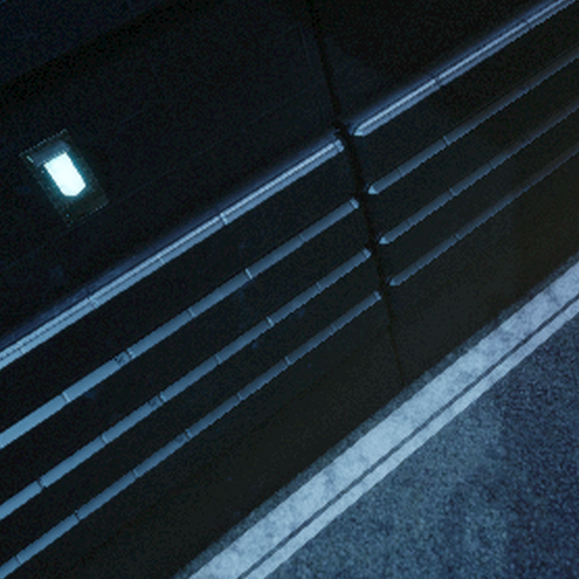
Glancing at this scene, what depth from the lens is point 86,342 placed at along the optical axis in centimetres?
694

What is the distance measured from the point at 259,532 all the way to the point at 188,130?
7162 millimetres

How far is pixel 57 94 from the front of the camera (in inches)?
209

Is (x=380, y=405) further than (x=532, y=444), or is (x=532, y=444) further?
(x=380, y=405)

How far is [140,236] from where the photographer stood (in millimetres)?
6735

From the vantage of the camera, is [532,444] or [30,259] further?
[532,444]

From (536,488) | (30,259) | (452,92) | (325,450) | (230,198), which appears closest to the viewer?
(30,259)

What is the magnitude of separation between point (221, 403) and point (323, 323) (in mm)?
1625

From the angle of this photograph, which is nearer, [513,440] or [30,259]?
[30,259]

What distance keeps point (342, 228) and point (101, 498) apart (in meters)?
4.31

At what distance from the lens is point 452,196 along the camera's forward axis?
8935mm

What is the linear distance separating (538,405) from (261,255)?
5.95 metres

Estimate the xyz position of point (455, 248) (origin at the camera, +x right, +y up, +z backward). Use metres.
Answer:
(2.41, 0.64, -9.73)

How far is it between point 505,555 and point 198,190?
6.94m

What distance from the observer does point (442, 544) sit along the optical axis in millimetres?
10490

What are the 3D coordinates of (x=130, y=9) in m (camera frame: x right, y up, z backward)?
(-1.26, 2.21, -4.95)

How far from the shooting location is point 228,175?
6.85 meters

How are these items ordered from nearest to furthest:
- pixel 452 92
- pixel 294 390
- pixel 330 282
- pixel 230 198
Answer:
pixel 230 198, pixel 452 92, pixel 330 282, pixel 294 390

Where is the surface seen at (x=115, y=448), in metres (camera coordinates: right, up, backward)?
(-1.97, -1.71, -8.22)

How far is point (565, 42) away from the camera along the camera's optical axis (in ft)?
27.0

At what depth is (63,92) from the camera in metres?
5.34

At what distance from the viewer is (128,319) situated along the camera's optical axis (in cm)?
706

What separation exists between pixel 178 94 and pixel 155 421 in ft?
13.3
